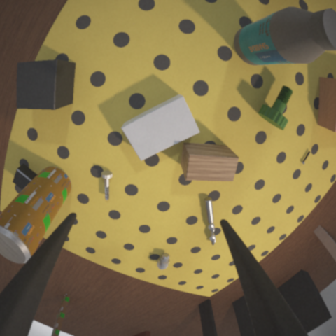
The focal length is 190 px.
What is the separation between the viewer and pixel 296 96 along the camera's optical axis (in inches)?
8.54

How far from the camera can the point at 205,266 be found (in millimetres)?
350

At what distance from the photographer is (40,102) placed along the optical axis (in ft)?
0.50

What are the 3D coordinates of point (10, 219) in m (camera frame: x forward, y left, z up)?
(0.128, 0.143, -0.048)

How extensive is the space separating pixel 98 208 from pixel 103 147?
9.8cm

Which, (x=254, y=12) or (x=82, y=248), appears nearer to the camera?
(x=254, y=12)

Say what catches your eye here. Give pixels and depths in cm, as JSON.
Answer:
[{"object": "block", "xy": [208, 162], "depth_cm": 20.3}, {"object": "bolt", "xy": [106, 176], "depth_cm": 23.1}, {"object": "can", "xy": [29, 215], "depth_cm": 14.8}, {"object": "bottle", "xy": [291, 37], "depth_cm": 9.9}]

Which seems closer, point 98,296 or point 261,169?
point 261,169

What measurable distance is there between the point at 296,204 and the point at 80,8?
0.45m

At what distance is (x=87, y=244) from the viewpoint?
30.2cm

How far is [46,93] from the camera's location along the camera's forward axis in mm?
149

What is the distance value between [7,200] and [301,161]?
0.51 meters

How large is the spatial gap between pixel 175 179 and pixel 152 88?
0.392 ft

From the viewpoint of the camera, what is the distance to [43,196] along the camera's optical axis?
0.587ft

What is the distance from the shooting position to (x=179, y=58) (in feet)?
0.63

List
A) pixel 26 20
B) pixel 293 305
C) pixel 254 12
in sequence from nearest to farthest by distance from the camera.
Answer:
1. pixel 254 12
2. pixel 26 20
3. pixel 293 305

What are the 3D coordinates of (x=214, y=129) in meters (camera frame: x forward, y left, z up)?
(0.231, -0.058, 0.047)

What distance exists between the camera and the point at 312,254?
5.335 feet
